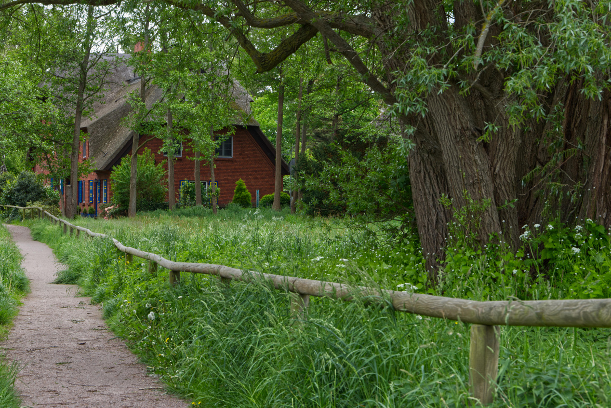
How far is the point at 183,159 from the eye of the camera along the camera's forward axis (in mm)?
37158

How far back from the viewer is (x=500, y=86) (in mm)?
7242

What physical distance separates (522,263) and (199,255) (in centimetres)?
495

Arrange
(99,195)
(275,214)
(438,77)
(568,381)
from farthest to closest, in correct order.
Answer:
1. (99,195)
2. (275,214)
3. (438,77)
4. (568,381)

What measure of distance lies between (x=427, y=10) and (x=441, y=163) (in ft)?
5.94

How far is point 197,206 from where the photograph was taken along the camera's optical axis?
3173 cm

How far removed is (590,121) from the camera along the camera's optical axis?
24.4ft

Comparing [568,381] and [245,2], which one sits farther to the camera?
[245,2]

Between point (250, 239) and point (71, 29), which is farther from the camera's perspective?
point (250, 239)

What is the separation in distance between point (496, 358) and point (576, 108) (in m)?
5.04

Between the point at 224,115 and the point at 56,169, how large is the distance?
26095 millimetres

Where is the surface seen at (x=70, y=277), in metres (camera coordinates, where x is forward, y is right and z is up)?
(13.11, -4.88, -1.51)

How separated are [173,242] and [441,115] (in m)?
5.62

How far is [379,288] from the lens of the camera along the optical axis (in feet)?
14.0

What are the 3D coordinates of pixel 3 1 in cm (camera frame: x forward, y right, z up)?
(903, -430, 288)

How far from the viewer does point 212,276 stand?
6.55 meters

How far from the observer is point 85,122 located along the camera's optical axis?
3865cm

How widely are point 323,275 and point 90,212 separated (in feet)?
108

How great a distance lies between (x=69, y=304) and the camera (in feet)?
33.7

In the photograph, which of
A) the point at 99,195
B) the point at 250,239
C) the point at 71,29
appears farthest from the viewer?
the point at 99,195

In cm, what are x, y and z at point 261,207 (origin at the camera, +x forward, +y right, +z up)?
(3522, -243, -20)

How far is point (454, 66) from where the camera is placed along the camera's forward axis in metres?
6.37

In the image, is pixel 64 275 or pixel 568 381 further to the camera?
pixel 64 275
